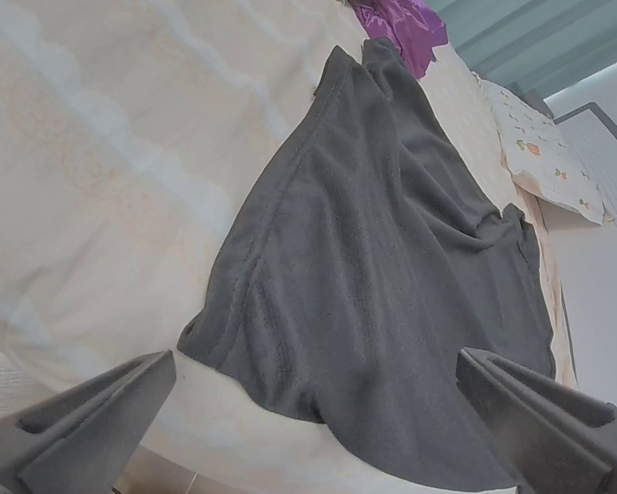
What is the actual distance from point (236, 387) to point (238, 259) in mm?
49

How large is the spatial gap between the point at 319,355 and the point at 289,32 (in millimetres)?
226

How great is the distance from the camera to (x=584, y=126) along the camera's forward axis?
36.62 inches

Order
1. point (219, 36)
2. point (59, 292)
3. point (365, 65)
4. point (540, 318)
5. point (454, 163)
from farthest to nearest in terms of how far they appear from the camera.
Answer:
point (540, 318), point (454, 163), point (365, 65), point (219, 36), point (59, 292)

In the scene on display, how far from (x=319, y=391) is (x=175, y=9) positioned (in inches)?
8.15

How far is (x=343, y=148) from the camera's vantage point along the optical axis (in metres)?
0.176

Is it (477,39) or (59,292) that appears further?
(477,39)

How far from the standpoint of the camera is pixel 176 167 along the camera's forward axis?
0.370 feet

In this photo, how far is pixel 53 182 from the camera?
0.082m

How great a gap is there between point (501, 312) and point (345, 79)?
1.049 feet

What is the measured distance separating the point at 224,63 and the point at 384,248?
0.464ft

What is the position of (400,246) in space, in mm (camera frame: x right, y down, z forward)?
(59, 0, 192)

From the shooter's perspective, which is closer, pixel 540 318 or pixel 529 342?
pixel 529 342

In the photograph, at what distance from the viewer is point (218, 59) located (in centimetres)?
14.5

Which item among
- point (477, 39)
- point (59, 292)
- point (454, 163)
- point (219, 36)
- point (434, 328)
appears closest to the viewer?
point (59, 292)

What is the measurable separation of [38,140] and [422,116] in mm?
338

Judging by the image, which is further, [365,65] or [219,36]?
[365,65]

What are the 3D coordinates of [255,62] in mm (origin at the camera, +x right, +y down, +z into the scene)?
(-33, -112, 166)

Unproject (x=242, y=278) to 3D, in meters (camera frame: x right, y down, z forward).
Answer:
(-0.025, 0.012, 0.114)

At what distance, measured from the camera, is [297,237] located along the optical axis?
0.447ft

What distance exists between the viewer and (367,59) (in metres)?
0.266

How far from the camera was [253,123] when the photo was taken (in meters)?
0.148

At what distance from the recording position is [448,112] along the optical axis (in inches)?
18.19
